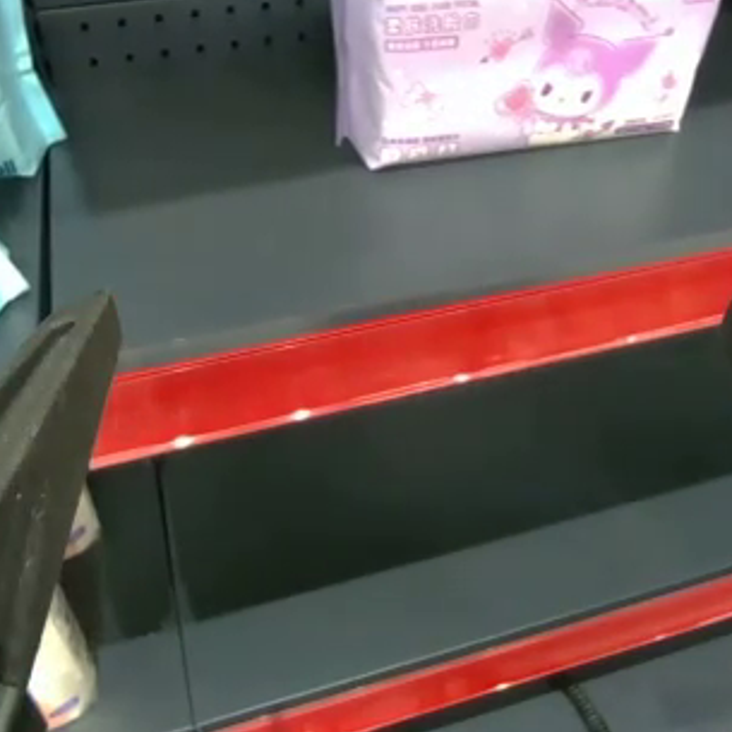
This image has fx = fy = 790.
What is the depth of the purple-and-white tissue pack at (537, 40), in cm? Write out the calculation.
Physical size ≈ 21.3 cm
Opposite edges: (336, 58), (711, 26)
Size in pixels = √((711 − 336)² + (58 − 26)²) = 376 px
Distance from the camera = focal length × physical size / size in pixels = 790 × 21.3 / 376 = 44.8 cm
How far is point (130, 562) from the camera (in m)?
0.746
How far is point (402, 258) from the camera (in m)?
0.397
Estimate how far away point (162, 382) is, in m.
0.348
